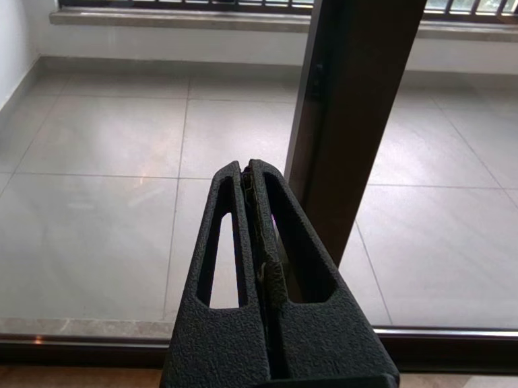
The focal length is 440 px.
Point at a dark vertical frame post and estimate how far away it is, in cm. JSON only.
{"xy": [360, 44], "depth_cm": 51.6}
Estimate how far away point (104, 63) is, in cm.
219.0
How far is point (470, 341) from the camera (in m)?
1.025
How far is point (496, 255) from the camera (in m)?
1.353
